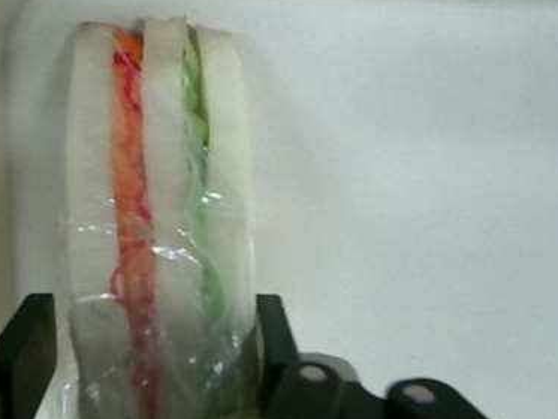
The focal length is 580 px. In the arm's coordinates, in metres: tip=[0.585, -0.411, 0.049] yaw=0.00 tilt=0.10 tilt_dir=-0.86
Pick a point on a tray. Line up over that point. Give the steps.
Tray: at (463, 144)
Spot straight below the gripper: (157, 319)
Error right in the image ≈ 0.110 m
Error up in the image ≈ 0.036 m
Image right, in the arm's axes = (cos(yaw), sin(yaw)) = (cos(0.00), sin(0.00)) = (1.000, 0.000)
Image up, in the arm's axes = (-sin(yaw), cos(yaw)) = (0.000, 1.000)
Move = error right · image right + error up · image up = 0.110 · (1.000, 0.000) + 0.036 · (0.000, 1.000) = (0.110, 0.036) m
New position = tip + move = (0.585, -0.411) + (0.110, 0.036) = (0.695, -0.375) m
Length of the move = √(0.110² + 0.036²) = 0.116 m
Lined up already (within 0.02 m)? 0.116 ≥ 0.02, so no
